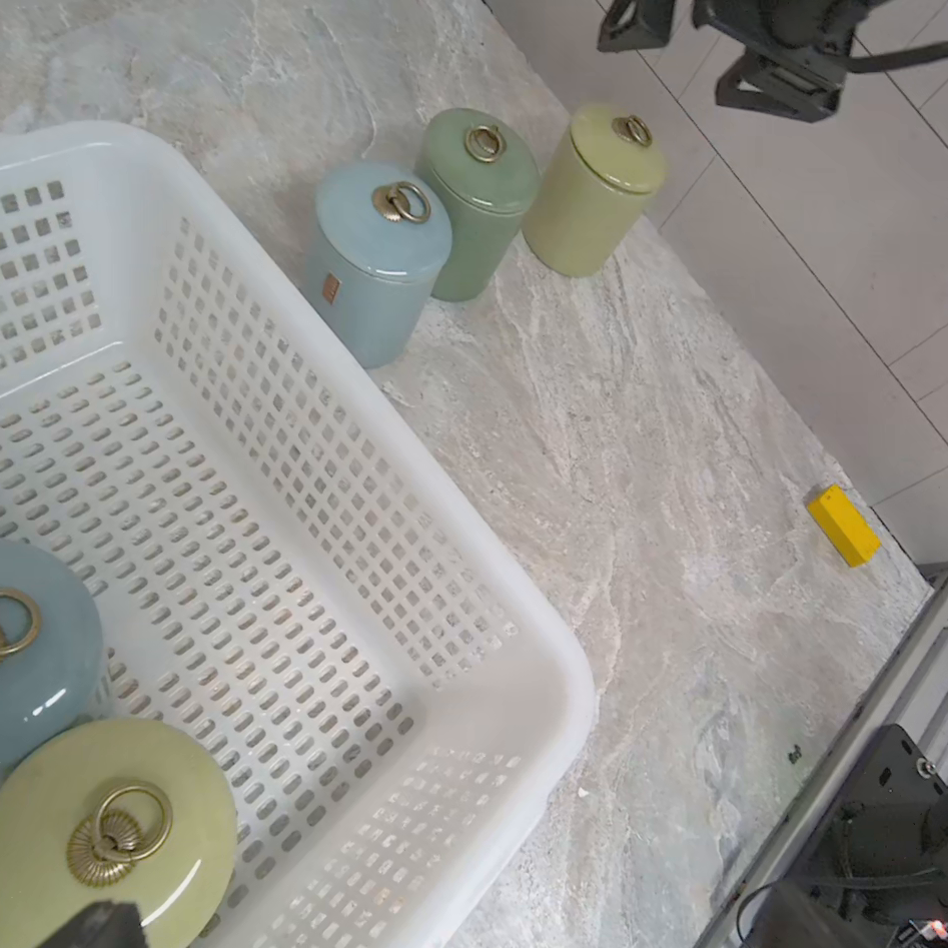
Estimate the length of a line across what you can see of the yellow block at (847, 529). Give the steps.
Physical size ≈ 6.5 cm
Endpoints: (819, 492), (870, 560)
Size in the image = √((870 - 819)² + (560 - 492)²) = 85 px
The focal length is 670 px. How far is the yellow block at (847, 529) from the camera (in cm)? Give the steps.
Depth = focal length · physical size / size in the image = 670 · 6.5 / 85 = 51.2 cm
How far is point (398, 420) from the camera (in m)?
0.319
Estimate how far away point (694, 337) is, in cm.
56.8
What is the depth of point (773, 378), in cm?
64.4
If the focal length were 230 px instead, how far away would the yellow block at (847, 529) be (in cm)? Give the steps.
Depth = focal length · physical size / size in the image = 230 · 6.5 / 85 = 17.6 cm
